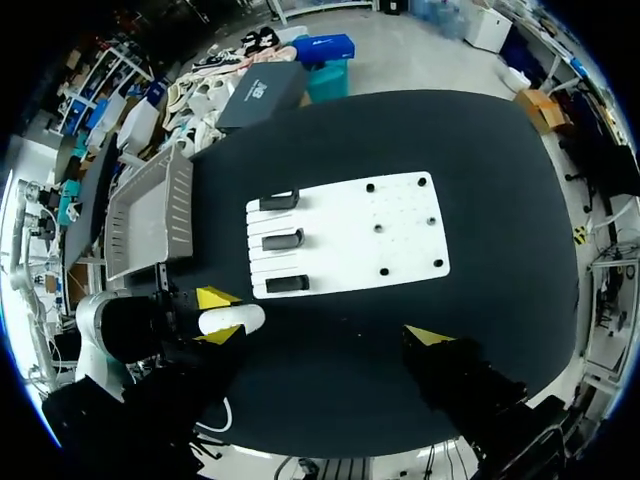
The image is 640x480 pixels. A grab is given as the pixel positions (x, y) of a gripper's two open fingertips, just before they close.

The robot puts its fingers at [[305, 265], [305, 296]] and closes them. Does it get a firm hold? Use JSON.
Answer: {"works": true}

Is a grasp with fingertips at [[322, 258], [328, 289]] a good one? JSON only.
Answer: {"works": false, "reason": "misses"}

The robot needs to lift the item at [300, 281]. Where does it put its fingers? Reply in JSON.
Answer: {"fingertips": [[289, 268], [293, 297]]}

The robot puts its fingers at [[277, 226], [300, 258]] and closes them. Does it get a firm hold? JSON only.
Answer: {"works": true}

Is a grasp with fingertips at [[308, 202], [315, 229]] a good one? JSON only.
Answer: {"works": false, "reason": "slips"}

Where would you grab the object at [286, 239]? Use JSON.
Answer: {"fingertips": [[286, 228], [289, 256]]}

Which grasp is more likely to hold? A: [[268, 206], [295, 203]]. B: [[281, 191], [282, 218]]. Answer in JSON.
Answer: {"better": "B", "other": "too_narrow"}

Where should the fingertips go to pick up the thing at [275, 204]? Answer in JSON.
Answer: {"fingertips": [[283, 191], [284, 217]]}

